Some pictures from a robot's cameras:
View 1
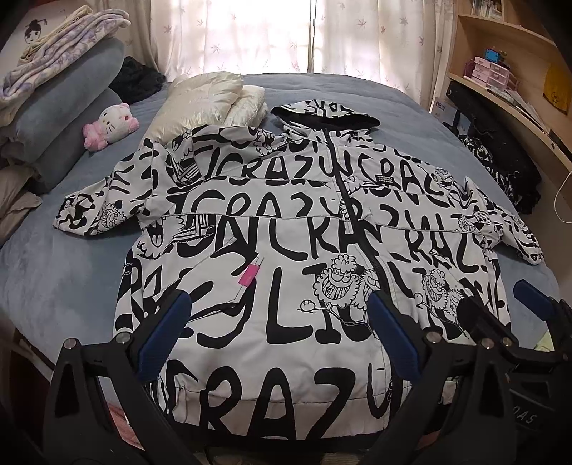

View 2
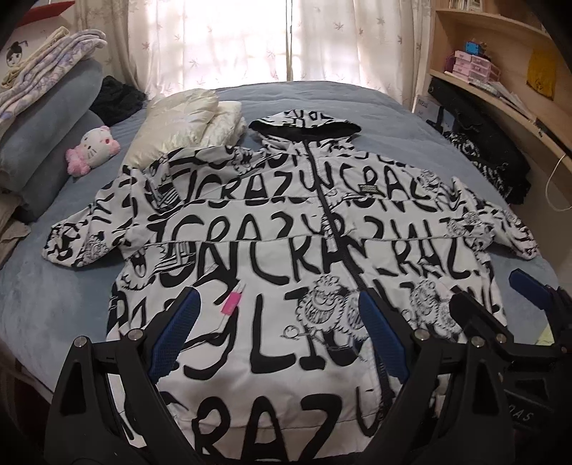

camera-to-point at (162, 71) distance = 1183 millimetres.
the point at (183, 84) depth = 1305 millimetres.
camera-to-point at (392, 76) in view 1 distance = 1190 millimetres.
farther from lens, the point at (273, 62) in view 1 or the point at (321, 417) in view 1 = The point at (273, 62) in view 1.
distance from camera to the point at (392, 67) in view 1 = 1138 millimetres.
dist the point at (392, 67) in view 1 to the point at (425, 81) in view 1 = 279 millimetres.
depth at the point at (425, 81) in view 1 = 1104 millimetres.
